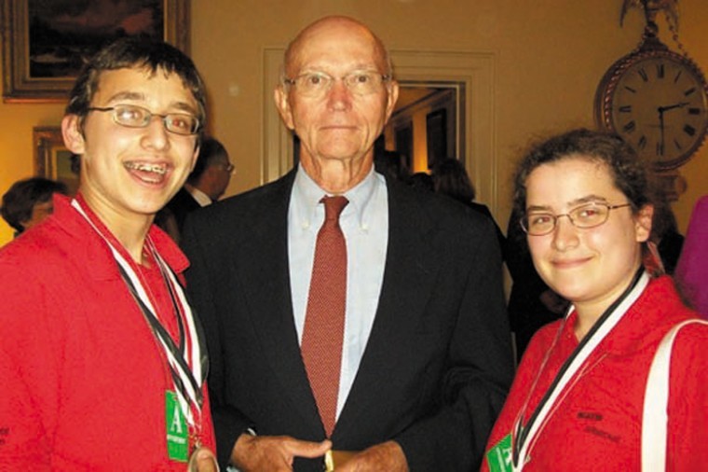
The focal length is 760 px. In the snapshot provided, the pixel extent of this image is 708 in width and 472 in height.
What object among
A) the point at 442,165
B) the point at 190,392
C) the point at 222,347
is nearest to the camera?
the point at 190,392

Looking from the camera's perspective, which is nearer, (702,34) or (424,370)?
(424,370)

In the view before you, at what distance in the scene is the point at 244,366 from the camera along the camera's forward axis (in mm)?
1814

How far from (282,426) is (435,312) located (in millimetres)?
449

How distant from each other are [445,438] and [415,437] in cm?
8

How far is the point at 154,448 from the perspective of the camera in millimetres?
1365

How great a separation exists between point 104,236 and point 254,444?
0.56 meters

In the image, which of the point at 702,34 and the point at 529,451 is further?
the point at 702,34

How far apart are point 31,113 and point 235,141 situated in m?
1.43

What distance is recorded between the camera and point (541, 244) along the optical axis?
165 cm

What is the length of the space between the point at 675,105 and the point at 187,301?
200 inches

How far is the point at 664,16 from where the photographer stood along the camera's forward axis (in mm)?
5852

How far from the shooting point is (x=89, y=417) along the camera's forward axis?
1301 mm

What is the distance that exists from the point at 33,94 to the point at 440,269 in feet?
14.2

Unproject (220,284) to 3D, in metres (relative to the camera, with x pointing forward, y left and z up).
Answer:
(1.89, 0.33, -0.12)

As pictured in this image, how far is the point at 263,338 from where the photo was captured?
178cm

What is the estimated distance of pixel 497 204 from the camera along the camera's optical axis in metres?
5.74

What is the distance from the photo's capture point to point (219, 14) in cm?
538

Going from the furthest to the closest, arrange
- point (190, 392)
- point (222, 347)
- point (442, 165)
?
point (442, 165), point (222, 347), point (190, 392)

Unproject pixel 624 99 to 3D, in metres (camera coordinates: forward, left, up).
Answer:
(5.75, -2.06, 1.04)

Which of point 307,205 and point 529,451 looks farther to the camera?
point 307,205

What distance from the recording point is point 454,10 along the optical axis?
5625 mm

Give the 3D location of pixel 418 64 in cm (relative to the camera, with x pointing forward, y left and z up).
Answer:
(561, -48, 127)
